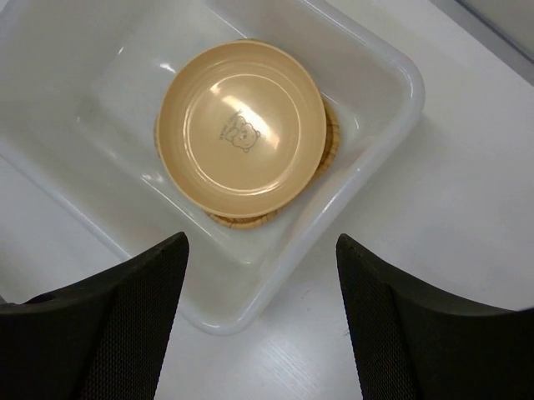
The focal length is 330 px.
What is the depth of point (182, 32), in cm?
43.0
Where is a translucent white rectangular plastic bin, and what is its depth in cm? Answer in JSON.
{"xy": [88, 67], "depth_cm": 44.5}
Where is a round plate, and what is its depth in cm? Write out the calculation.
Location: (242, 121)
Opposite edges: (182, 189), (303, 68)
Size in pixels = √((303 − 182)² + (189 − 68)²) = 171 px
Actual size ≈ 19.7 cm
Distance from the camera = focal length × actual size / size in pixels = 330 × 19.7 / 171 = 38.0 cm
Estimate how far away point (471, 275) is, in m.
0.396
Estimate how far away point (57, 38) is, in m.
0.396
